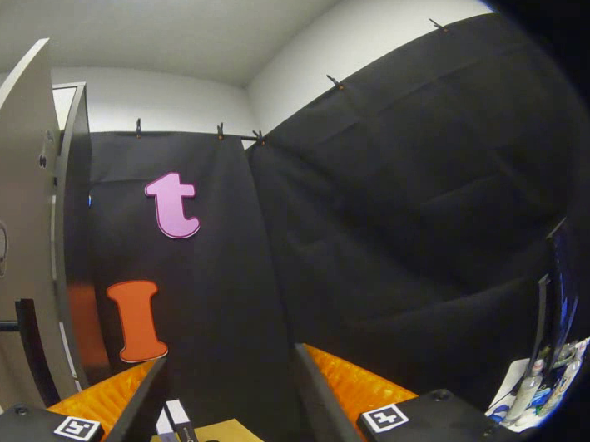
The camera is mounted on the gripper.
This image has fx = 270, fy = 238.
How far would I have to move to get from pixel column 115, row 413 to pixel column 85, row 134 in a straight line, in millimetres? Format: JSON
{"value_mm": 727}
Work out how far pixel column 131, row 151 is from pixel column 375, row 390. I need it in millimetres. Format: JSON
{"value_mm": 1152}
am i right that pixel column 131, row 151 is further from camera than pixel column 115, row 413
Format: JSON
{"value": true}
